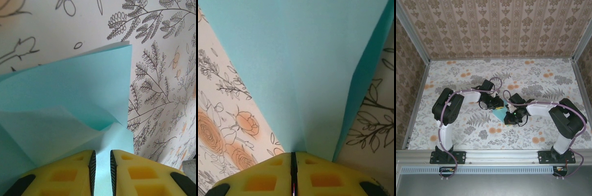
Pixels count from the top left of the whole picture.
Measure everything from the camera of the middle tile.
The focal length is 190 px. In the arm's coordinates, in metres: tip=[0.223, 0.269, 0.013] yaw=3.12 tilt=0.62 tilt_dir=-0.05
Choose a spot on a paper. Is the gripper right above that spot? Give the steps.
Paper: pixel (295, 45)
Going straight down, the gripper lands at: (298, 156)
Offset right in the picture ≈ 0.003 m
Offset up in the picture ≈ 0.057 m
Picture right, in the arm's axes = (cos(yaw), sin(yaw)) = (cos(3.12), sin(3.12)) = (-1.000, 0.022)
Picture up, in the arm's axes = (-sin(yaw), cos(yaw)) = (-0.022, -1.000)
Move = offset right × picture right + offset up × picture up = 0.003 × (-1.000, 0.022) + 0.057 × (-0.022, -1.000) = (-0.004, -0.057) m
Goal = tip + move = (0.223, 0.269) + (-0.004, -0.057) = (0.219, 0.212) m
Distance to move = √((-0.004)² + (-0.057)²) = 0.057 m
Lined up (within 0.02 m)? 0.057 ≥ 0.02, so no
